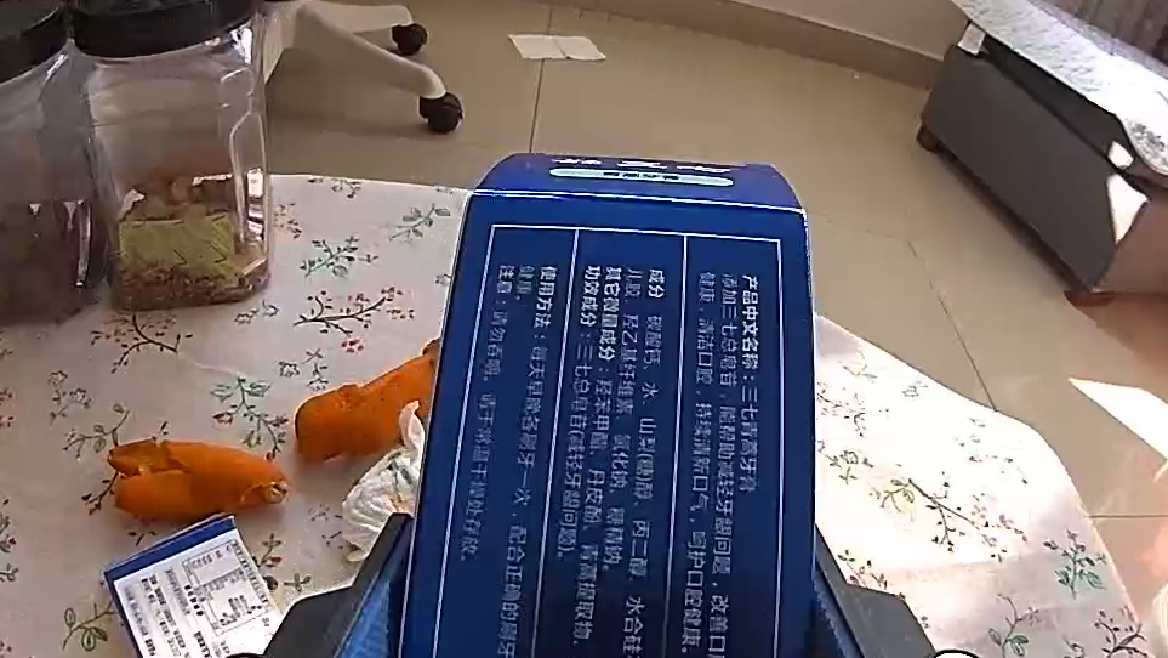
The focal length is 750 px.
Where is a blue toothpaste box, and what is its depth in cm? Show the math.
Position in the image: (615, 514)
Opposite edges: (415, 524), (813, 555)
Size in pixels = √((813 - 415)² + (555 - 524)²) = 399 px
Real size ≈ 5.5 cm
Depth = focal length × real size / size in pixels = 750 × 5.5 / 399 = 10.3 cm
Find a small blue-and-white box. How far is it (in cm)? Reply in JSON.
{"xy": [197, 611], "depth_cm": 22.4}
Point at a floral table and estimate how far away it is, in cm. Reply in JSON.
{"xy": [955, 514], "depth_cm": 33.9}
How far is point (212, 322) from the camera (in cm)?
34.9
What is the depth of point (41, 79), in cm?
26.7
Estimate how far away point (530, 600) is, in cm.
9.6
